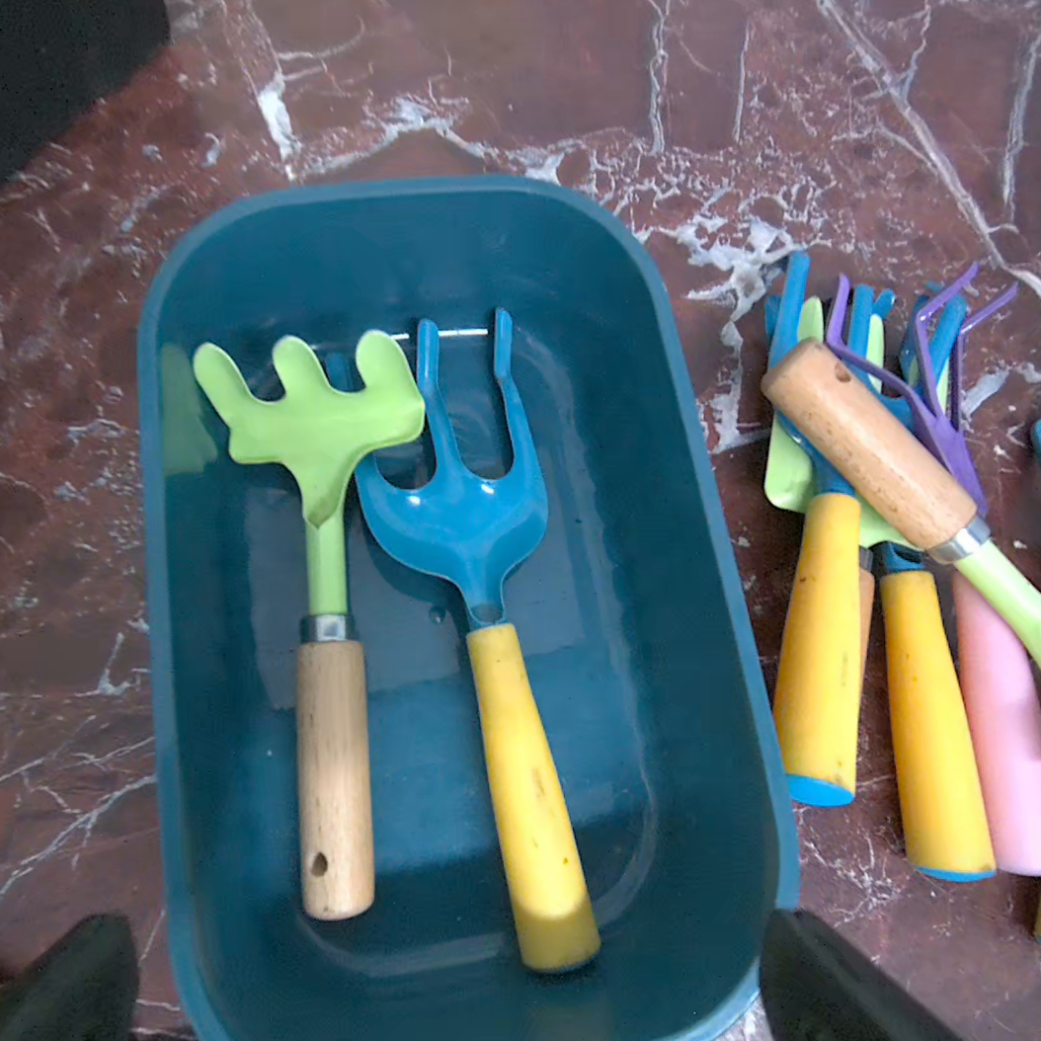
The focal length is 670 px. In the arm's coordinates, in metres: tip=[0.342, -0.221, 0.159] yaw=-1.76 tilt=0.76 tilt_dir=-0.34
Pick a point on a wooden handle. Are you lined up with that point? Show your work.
Wooden handle: at (334, 776)
Where the gripper would land if lowered vertically: (392, 844)
Gap right in the image ≈ -0.019 m
Gap up in the image ≈ 0.021 m
Image right, in the arm's axes = (cos(yaw), sin(yaw)) = (cos(-1.76), sin(-1.76)) = (-0.188, -0.982)
Image up, in the arm's axes = (-sin(yaw), cos(yaw)) = (0.982, -0.188)
Move = gap right × image right + gap up × image up = -0.019 × (-0.188, -0.982) + 0.021 × (0.982, -0.188) = (0.024, 0.015) m
New position = tip + move = (0.342, -0.221) + (0.024, 0.015) = (0.366, -0.206) m
Length of the move = √(0.024² + 0.015²) = 0.028 m
Lined up (within 0.02 m)? 0.028 ≥ 0.02, so no
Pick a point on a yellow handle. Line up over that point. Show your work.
Yellow handle: at (531, 796)
Where the gripper would land if lowered vertically: (392, 844)
Gap right in the image ≈ 0.042 m
Gap up in the image ≈ 0.014 m
Image right, in the arm's axes = (cos(yaw), sin(yaw)) = (cos(-1.76), sin(-1.76)) = (-0.188, -0.982)
Image up, in the arm's axes = (-sin(yaw), cos(yaw)) = (0.982, -0.188)
Move = gap right × image right + gap up × image up = 0.042 × (-0.188, -0.982) + 0.014 × (0.982, -0.188) = (0.006, -0.044) m
New position = tip + move = (0.342, -0.221) + (0.006, -0.044) = (0.348, -0.265) m
Length of the move = √(0.006² + (-0.044)²) = 0.044 m
Already lined up (within 0.02 m)? 0.044 ≥ 0.02, so no
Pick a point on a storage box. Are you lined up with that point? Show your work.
Storage box: at (660, 487)
Where the gripper would land if lowered vertically: (392, 844)
Gap right in the image ≈ 0.084 m
Gap up in the image ≈ 0.107 m
Image right, in the arm's axes = (cos(yaw), sin(yaw)) = (cos(-1.76), sin(-1.76)) = (-0.188, -0.982)
Image up, in the arm's axes = (-sin(yaw), cos(yaw)) = (0.982, -0.188)
Move = gap right × image right + gap up × image up = 0.084 × (-0.188, -0.982) + 0.107 × (0.982, -0.188) = (0.089, -0.103) m
New position = tip + move = (0.342, -0.221) + (0.089, -0.103) = (0.431, -0.324) m
Length of the move = √(0.089² + (-0.103)²) = 0.136 m
Lined up (within 0.02 m)? 0.136 ≥ 0.02, so no
